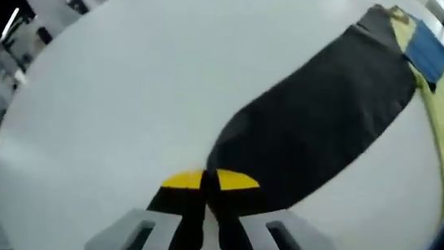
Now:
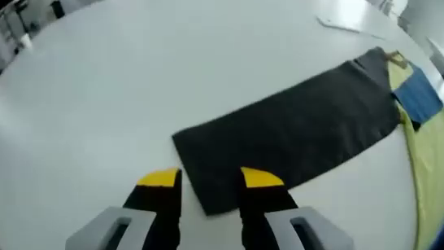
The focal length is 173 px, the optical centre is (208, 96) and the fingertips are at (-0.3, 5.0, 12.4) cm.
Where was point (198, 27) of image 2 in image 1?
[185, 20]
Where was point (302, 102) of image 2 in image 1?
[315, 83]
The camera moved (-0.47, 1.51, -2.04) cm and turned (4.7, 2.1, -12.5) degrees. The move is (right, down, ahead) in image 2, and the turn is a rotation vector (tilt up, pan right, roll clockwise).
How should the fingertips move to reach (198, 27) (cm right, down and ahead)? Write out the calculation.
In image 1: (185, 20)
Lens distortion: small
Corrected for the turn = (185, 20) rotated by (-4.7, -2.1, 12.5) degrees = (194, 32)
Parallax in y = 32 - 27 = 5 px, too small to triangulate
Depth by eye ≈ 31.6 cm
Right of the camera ≈ -1.8 cm
Down from the camera ≈ -13.5 cm
Offset = (right, down, depth) - fingertips = (-1.8, -13.5, 31.6) - (-0.3, 5.0, 12.4) = (-1.5, -18.5, 19.2) cm
Would closing now pinch that exact spot? no
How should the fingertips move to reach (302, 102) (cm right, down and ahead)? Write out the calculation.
In image 1: (315, 83)
Lens distortion: too large to triangulate
Depth by eye ≈ 17.4 cm
Right of the camera ≈ 10.6 cm
Down from the camera ≈ 0.6 cm
Offset = (right, down, depth) - fingertips = (10.6, 0.6, 17.4) - (-0.3, 5.0, 12.4) = (10.9, -4.4, 5.0) cm
Would closing now pinch that exact spot? no
